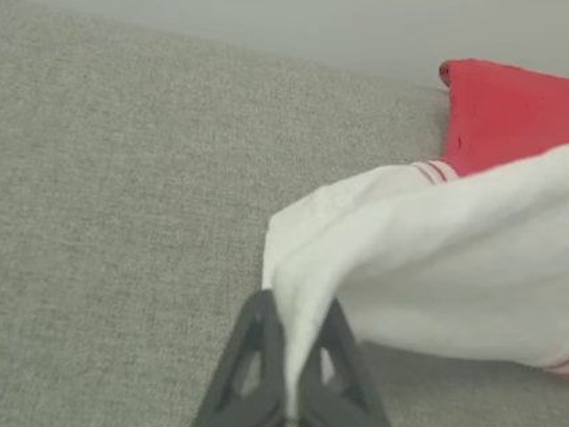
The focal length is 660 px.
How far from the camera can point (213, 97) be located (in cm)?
26.9

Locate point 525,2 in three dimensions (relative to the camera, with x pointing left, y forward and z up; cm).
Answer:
(-16.9, 46.7, 14.9)

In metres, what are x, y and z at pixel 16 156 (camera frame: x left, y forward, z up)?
(0.086, 0.215, 0.018)

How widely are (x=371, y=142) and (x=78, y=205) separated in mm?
119

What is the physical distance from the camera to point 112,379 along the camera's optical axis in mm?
161

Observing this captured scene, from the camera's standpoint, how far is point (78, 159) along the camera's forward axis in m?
0.221

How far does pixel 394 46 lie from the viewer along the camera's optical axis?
1.628 ft

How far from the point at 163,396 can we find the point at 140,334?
0.77 inches

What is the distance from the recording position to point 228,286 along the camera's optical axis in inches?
7.48

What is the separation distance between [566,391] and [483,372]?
2.6cm

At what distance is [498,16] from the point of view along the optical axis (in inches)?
18.73

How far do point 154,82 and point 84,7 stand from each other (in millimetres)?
263

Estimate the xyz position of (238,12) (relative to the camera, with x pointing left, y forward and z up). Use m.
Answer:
(0.034, 0.488, 0.145)

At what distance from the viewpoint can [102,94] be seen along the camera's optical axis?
254 millimetres

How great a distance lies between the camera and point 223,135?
0.248 meters

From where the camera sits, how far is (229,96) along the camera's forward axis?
0.891ft

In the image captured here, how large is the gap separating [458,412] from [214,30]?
0.389 m

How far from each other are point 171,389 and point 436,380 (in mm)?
73
